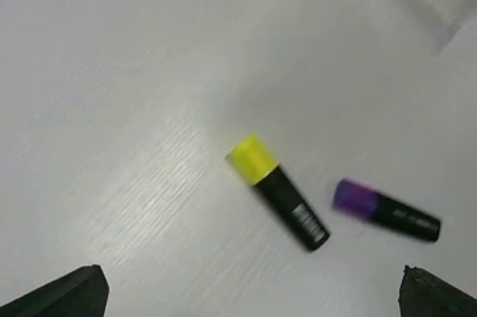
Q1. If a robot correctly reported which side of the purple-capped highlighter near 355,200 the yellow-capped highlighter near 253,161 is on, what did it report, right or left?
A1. Left

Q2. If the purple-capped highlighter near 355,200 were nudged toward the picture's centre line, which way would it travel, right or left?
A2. Left

